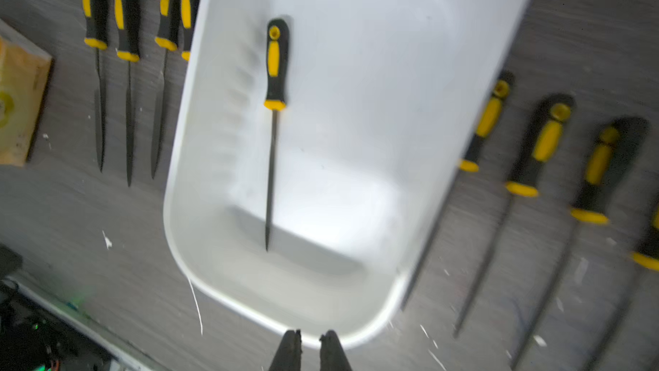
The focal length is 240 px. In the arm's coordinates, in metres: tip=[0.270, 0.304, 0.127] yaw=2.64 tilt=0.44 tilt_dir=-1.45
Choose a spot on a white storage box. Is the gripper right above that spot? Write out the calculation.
White storage box: pixel (398, 51)
Spot straight below the gripper: (351, 254)
Error right in the image ≈ 0.031 m
Error up in the image ≈ 0.141 m
Image right, in the arm's axes = (cos(yaw), sin(yaw)) = (cos(2.64), sin(2.64)) = (-0.877, 0.481)
Image up, in the arm's axes = (-sin(yaw), cos(yaw)) = (-0.481, -0.877)
Move = error right × image right + error up × image up = 0.031 × (-0.877, 0.481) + 0.141 × (-0.481, -0.877) = (-0.095, -0.109) m
Goal = tip + move = (0.270, 0.304) + (-0.095, -0.109) = (0.175, 0.195) m
Distance to move = √((-0.095)² + (-0.109)²) = 0.145 m
Lined up (within 0.02 m)? 0.145 ≥ 0.02, so no
